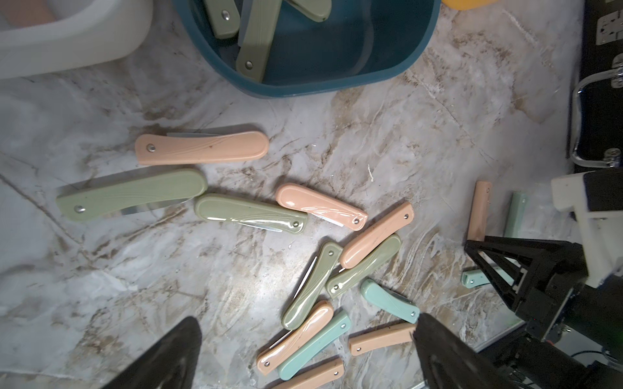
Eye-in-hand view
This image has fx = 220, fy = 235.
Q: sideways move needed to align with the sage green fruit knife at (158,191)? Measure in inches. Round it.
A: 5 in to the left
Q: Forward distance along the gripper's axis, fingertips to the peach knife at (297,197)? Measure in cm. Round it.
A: 12 cm
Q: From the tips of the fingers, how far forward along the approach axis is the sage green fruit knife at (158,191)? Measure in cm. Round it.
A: 9 cm
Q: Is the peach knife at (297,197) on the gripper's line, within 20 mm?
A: Yes
